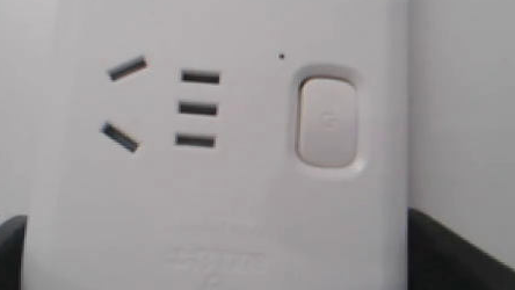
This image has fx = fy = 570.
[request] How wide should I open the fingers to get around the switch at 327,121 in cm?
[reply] 1.1
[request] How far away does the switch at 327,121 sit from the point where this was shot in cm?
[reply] 10.9
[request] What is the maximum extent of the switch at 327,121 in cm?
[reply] 1.7
